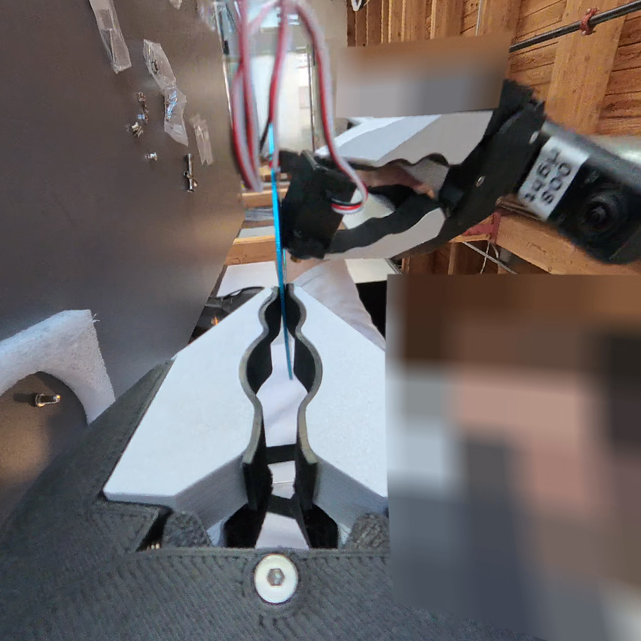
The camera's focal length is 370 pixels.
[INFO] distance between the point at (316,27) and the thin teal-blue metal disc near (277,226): 7.9 centimetres
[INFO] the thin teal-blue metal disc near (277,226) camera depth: 14.4 centimetres
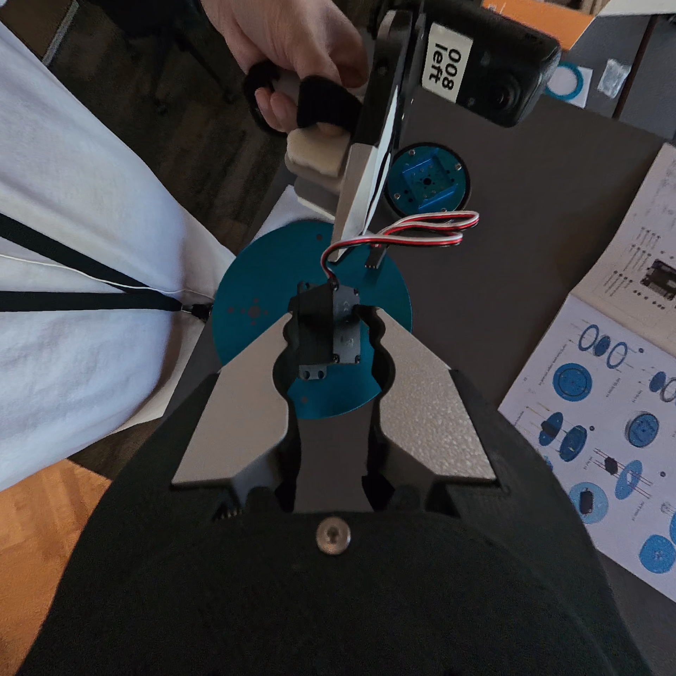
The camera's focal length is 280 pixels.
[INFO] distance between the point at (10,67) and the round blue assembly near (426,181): 32.2 centimetres
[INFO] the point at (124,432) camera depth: 140.4 centimetres
